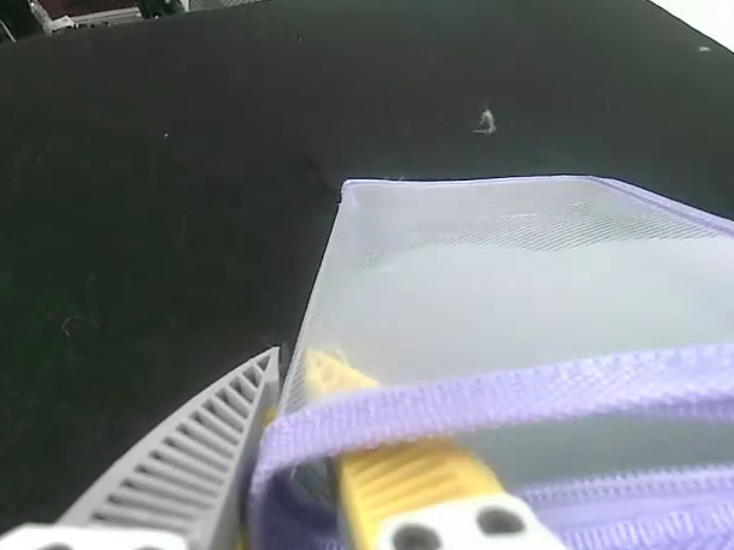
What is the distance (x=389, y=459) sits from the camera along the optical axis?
9.2 centimetres

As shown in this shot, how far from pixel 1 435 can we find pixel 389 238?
0.567 feet

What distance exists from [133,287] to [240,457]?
0.558ft

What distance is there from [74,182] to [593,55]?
0.38 metres

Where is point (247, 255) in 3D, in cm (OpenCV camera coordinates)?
(-5.7, -0.9, 26.1)

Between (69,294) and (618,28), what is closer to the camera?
(69,294)

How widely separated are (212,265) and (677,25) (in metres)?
0.46

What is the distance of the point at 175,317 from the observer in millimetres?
235

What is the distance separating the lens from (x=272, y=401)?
0.375 feet

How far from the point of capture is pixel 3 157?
0.887 ft

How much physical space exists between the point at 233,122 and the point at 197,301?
0.12 metres

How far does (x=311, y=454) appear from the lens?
0.10 m

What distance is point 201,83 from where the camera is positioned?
327 millimetres

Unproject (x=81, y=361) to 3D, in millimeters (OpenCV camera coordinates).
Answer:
(-114, 35, 217)

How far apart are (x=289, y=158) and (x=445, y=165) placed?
92 mm

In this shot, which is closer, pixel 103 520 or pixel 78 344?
pixel 103 520

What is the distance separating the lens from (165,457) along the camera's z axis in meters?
0.09

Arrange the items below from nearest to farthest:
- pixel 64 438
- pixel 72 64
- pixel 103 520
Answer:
pixel 103 520
pixel 64 438
pixel 72 64

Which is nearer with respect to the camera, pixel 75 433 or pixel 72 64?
pixel 75 433

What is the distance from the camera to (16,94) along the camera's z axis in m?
0.30

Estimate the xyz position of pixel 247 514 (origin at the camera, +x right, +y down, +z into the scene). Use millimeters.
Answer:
(-20, 40, 93)

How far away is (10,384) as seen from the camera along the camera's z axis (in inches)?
8.16

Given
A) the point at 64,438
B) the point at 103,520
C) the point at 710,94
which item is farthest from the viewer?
the point at 710,94
